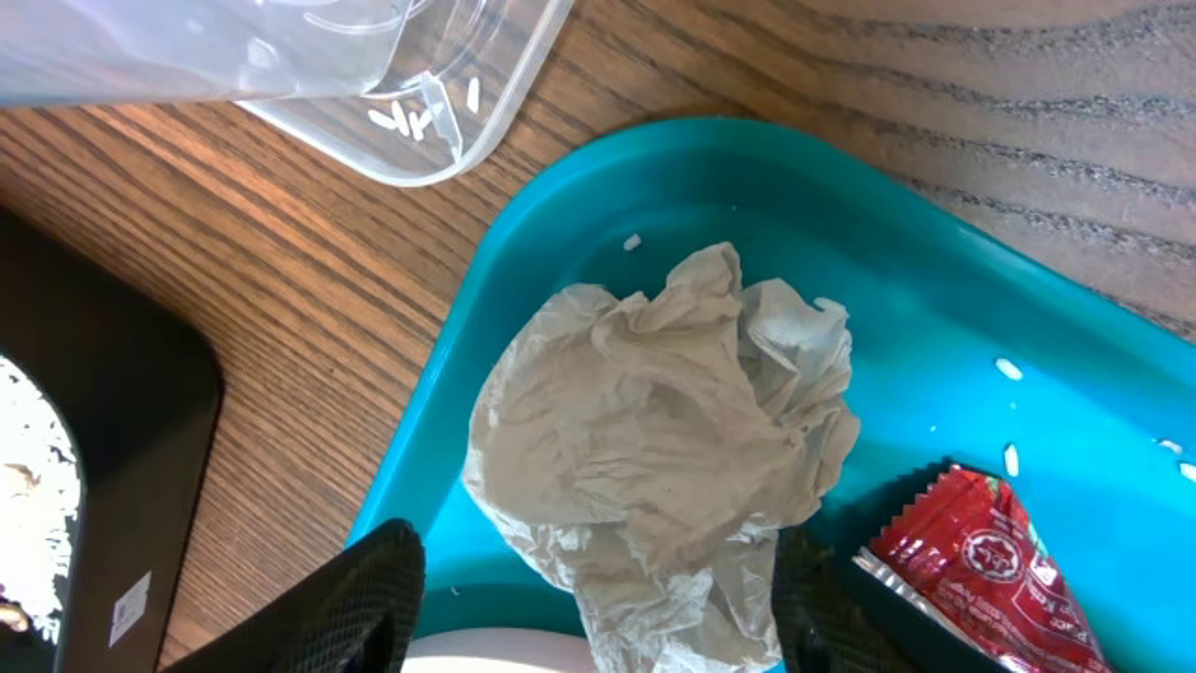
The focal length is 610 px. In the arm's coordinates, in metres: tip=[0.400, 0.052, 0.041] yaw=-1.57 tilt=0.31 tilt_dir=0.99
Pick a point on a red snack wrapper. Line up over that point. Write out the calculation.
Red snack wrapper: at (961, 548)
Spot straight below the gripper: (593, 552)
Error right in the picture ≈ 0.062 m
Error up in the picture ≈ -0.009 m
Picture right, in the arm's axes = (cos(yaw), sin(yaw)) = (cos(-1.57), sin(-1.57)) = (0.001, -1.000)
Picture up, in the arm's axes = (-sin(yaw), cos(yaw)) = (1.000, 0.001)
Move = error right × picture right + error up × picture up = 0.062 × (0.001, -1.000) + (-0.009) × (1.000, 0.001) = (-0.009, -0.062) m
Target = tip + move = (0.400, 0.052) + (-0.009, -0.062) = (0.391, -0.010) m
Distance to move = √((-0.009)² + (-0.062)²) = 0.063 m
Lined up before moving (within 0.02 m)? 0.063 ≥ 0.02, so no
